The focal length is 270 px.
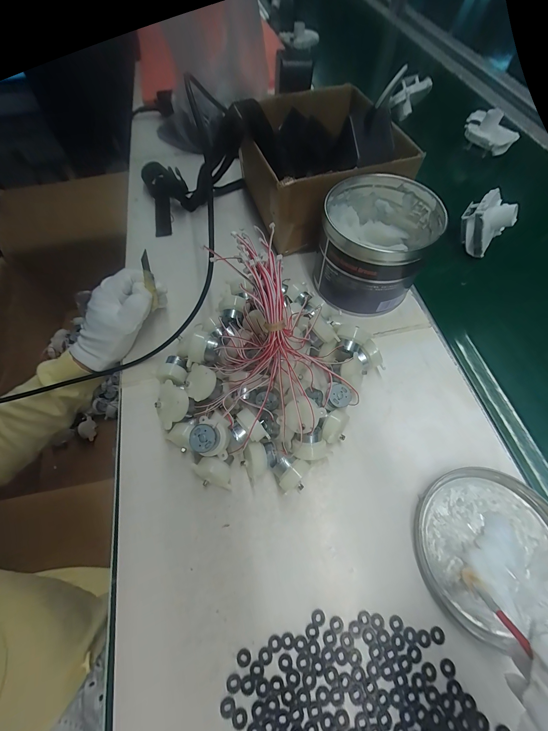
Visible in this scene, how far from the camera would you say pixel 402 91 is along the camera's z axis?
551 millimetres

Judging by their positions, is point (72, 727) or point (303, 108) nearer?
point (72, 727)

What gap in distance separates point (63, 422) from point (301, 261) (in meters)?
0.375

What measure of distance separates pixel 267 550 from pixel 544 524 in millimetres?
252

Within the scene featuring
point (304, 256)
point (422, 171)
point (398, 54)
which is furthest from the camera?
point (398, 54)

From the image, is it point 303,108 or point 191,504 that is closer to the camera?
point 191,504

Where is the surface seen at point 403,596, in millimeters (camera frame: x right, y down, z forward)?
(107, 191, 226)

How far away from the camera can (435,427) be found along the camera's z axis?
28.9 centimetres

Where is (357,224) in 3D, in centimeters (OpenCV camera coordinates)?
(11.3, -19.0, 36.8)

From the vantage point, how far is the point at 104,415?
51.9 centimetres

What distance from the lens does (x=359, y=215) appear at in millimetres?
369

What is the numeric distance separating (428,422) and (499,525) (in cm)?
10.2

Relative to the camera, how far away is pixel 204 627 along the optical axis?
0.217m

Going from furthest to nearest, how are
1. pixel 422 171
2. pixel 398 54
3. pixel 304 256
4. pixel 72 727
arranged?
pixel 398 54 > pixel 422 171 > pixel 304 256 > pixel 72 727

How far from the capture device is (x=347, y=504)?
25.9cm

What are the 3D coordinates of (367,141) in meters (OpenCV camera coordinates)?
(0.107, -0.255, 0.311)

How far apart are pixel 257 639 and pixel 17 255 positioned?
66.7 centimetres

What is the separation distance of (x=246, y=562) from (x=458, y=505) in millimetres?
202

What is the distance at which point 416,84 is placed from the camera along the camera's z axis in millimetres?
552

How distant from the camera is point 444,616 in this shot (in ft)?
0.723

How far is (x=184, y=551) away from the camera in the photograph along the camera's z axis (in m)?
0.241

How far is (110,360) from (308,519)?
269 millimetres

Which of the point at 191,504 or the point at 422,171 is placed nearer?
the point at 191,504
